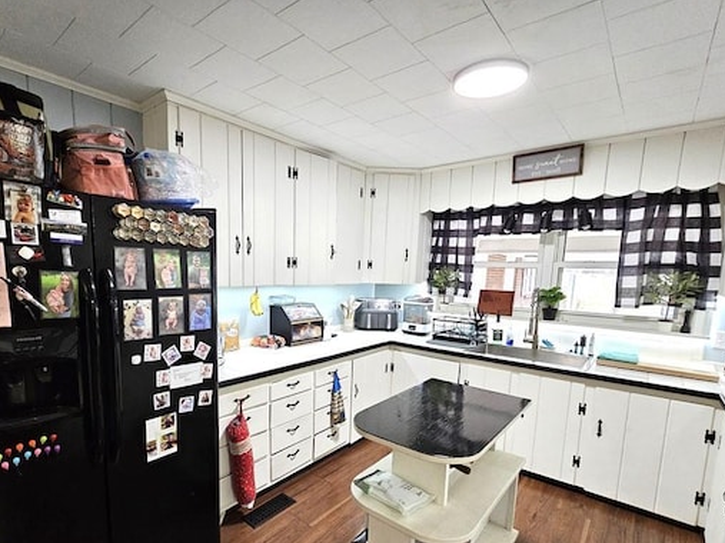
The maximum extent of the plaid window valance is roughly 5.5 feet.
The camera is separated from the plaid window valance by 8.9 feet.
